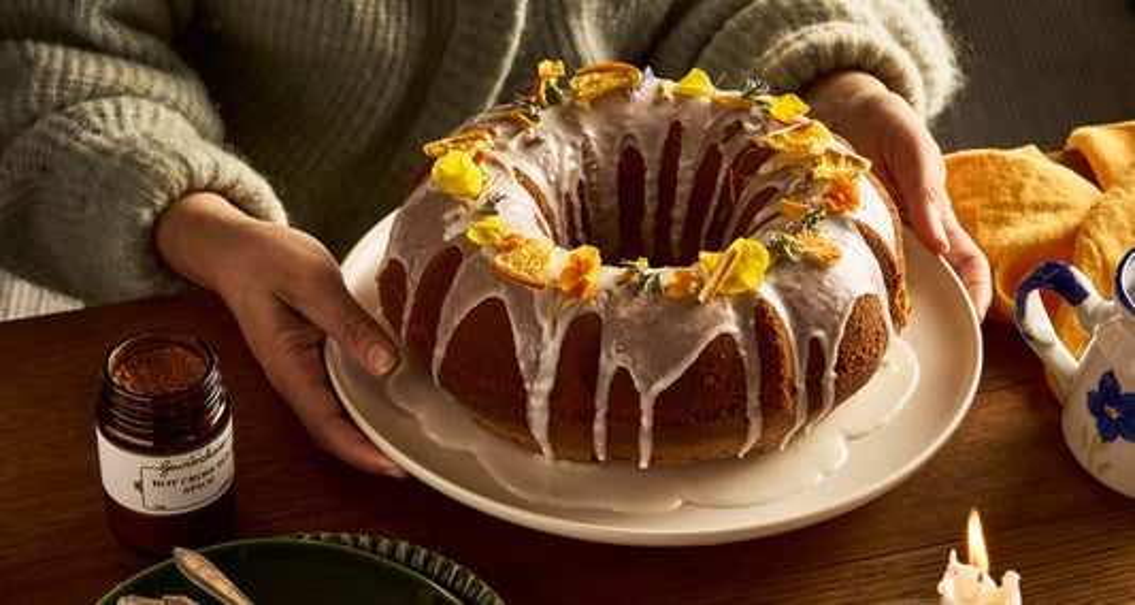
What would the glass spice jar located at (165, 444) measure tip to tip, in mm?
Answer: 93
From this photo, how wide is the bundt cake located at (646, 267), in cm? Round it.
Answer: 23
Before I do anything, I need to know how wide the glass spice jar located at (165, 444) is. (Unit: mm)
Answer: 56
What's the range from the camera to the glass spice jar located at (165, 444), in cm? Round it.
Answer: 76
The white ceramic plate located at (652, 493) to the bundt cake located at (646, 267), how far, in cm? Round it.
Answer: 10
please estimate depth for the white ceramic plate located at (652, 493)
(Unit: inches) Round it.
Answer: 32
